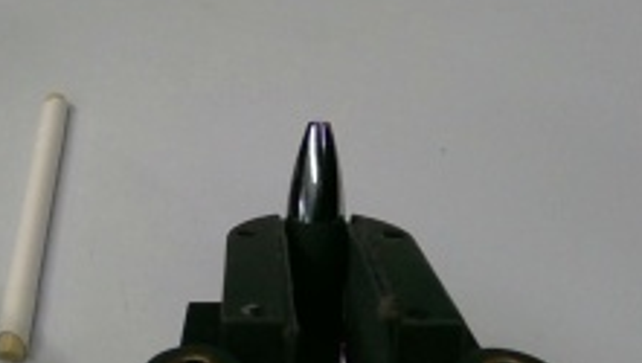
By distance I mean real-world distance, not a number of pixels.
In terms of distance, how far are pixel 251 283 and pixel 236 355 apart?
0.012m

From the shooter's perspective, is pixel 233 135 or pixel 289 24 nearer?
pixel 233 135

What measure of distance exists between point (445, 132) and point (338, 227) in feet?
0.585

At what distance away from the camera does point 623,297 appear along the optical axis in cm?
21.8

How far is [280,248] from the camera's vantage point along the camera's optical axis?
94 mm

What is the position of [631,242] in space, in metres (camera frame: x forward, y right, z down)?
(0.230, 0.107, 0.022)

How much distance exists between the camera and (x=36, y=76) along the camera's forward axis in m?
0.343

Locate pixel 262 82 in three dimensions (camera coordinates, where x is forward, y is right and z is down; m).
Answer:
(0.312, -0.029, -0.048)

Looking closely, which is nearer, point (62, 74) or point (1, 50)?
point (62, 74)

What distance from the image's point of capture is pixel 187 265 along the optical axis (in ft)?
0.818

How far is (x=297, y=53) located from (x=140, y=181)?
0.103 meters

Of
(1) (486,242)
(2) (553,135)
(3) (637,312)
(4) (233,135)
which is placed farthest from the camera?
(4) (233,135)

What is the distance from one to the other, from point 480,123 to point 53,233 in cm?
19.1

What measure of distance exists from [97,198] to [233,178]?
0.064m

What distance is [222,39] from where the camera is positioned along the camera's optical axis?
1.111 ft

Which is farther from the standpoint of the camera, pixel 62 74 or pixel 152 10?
pixel 152 10

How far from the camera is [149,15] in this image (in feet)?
1.193

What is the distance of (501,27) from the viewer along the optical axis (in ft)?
1.020

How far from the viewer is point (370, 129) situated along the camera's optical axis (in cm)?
28.2

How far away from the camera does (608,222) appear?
237 mm

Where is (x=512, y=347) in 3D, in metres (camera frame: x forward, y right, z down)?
(0.212, 0.062, 0.054)

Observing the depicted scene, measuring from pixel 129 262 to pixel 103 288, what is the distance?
1.5 cm

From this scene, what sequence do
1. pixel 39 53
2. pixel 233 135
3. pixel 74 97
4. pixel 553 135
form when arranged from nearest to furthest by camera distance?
pixel 553 135 < pixel 233 135 < pixel 74 97 < pixel 39 53
